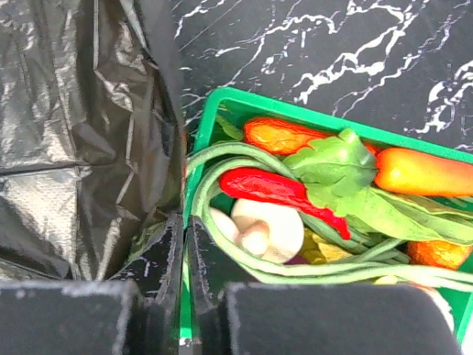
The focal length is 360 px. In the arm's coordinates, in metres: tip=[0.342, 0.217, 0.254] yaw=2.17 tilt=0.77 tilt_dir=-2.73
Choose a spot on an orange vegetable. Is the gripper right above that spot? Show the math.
Orange vegetable: at (412, 172)
Where the gripper would land: (149, 170)
Error right in the picture ≈ 0.254 m
Error up in the picture ≈ -0.003 m
Picture right, in the arm's axes = (cos(yaw), sin(yaw)) = (cos(2.17), sin(2.17)) = (-0.564, 0.826)
Picture up, in the arm's axes = (-sin(yaw), cos(yaw)) = (-0.826, -0.564)
Move = error right × picture right + error up × picture up = 0.254 × (-0.564, 0.826) + (-0.003) × (-0.826, -0.564) = (-0.141, 0.211) m
New position = tip + move = (0.342, 0.217) + (-0.141, 0.211) = (0.201, 0.428) m
Distance to move = √((-0.141)² + 0.211²) = 0.254 m
Lined up (within 0.02 m)? 0.254 ≥ 0.02, so no
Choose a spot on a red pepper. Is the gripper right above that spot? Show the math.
Red pepper: at (243, 183)
Where the gripper would land: (149, 170)
Error right in the picture ≈ 0.086 m
Error up in the picture ≈ -0.009 m
Picture right, in the arm's axes = (cos(yaw), sin(yaw)) = (cos(2.17), sin(2.17)) = (-0.564, 0.826)
Picture up, in the arm's axes = (-sin(yaw), cos(yaw)) = (-0.826, -0.564)
Move = error right × picture right + error up × picture up = 0.086 × (-0.564, 0.826) + (-0.009) × (-0.826, -0.564) = (-0.041, 0.076) m
New position = tip + move = (0.342, 0.217) + (-0.041, 0.076) = (0.301, 0.293) m
Distance to move = √((-0.041)² + 0.076²) = 0.086 m
Lined up (within 0.02 m)? 0.086 ≥ 0.02, so no
